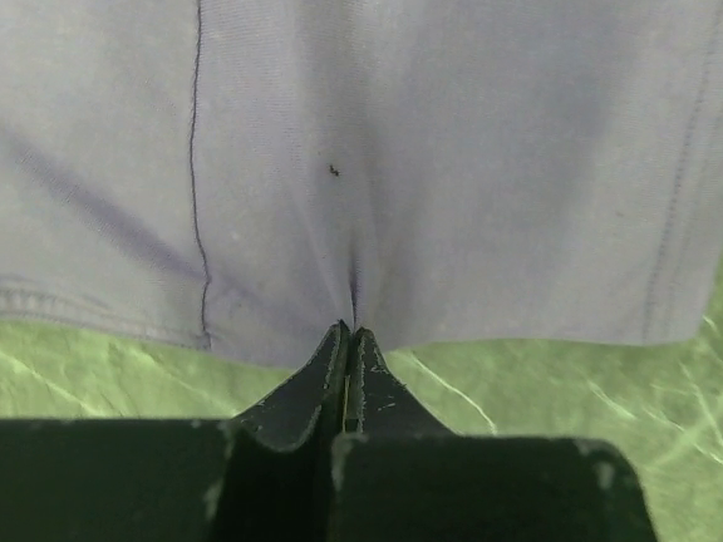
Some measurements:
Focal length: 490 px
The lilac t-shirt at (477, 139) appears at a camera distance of 13.9 cm.
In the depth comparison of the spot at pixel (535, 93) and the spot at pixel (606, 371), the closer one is the spot at pixel (535, 93).
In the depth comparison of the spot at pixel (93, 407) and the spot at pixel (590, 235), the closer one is the spot at pixel (590, 235).
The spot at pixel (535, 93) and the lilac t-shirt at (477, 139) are 1.9 cm apart.
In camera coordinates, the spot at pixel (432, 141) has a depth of 14.0 cm.
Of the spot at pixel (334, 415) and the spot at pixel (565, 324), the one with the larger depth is the spot at pixel (565, 324).
